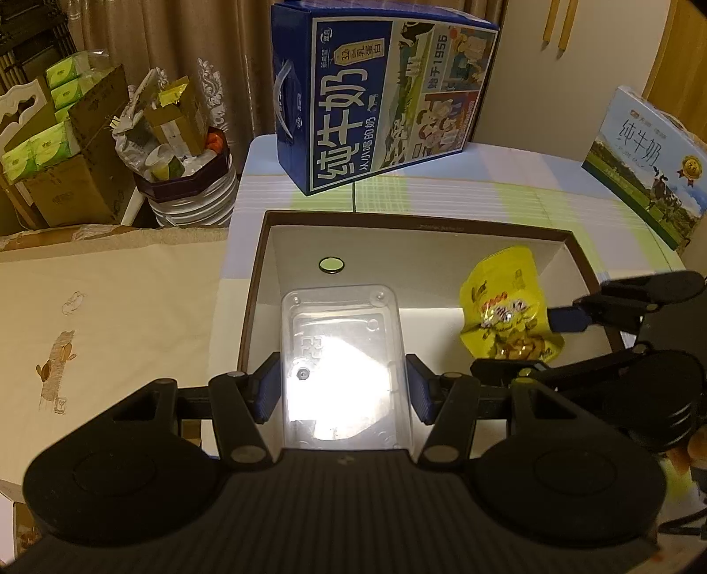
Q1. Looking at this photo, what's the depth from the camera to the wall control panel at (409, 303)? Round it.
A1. No wall control panel visible.

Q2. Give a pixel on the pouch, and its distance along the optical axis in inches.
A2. (503, 314), 8 inches

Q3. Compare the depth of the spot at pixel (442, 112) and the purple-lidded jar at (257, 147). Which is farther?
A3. Not in view.

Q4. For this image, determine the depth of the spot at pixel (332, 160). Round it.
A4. Around 14 inches.

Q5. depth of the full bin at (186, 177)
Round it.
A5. Around 30 inches.

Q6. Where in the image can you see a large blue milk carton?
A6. (375, 88)

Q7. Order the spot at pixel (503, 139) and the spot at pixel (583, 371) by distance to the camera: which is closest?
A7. The spot at pixel (583, 371).

